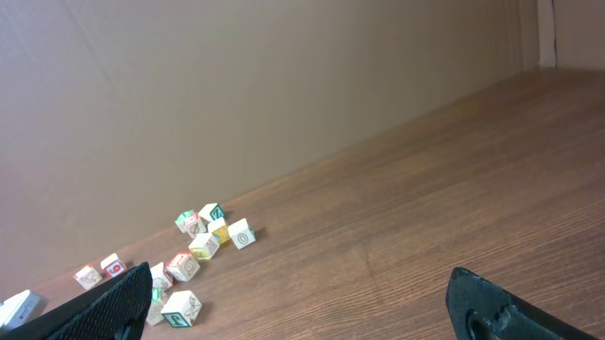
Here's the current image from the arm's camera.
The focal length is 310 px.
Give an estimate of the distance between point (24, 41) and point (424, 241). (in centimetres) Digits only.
68.4
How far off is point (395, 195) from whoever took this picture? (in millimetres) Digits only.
425
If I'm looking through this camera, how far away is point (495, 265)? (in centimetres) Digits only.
27.5
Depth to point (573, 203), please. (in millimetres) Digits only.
298
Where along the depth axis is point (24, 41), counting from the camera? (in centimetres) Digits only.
50.5
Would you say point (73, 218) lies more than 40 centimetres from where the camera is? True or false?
true
